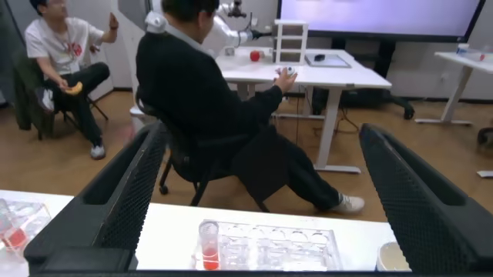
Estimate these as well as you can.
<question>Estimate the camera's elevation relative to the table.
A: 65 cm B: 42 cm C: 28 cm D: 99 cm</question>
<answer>B: 42 cm</answer>
